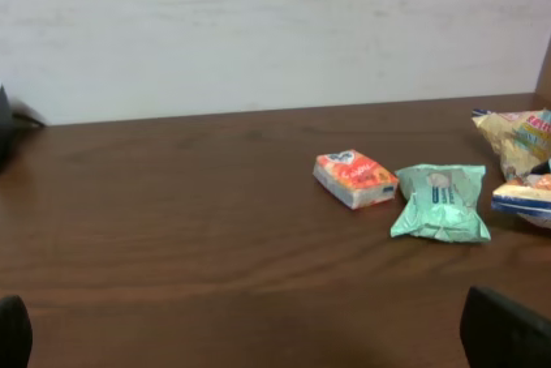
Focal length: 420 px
<question>Where along the depth axis is the orange box, counting from the camera? Use a full sentence.</question>
<answer>The scene depth at the orange box is 42.9 cm.</answer>
<question>Before I pick it up, is the orange box wider than 4.2 cm? Yes or no?</question>
<answer>yes</answer>
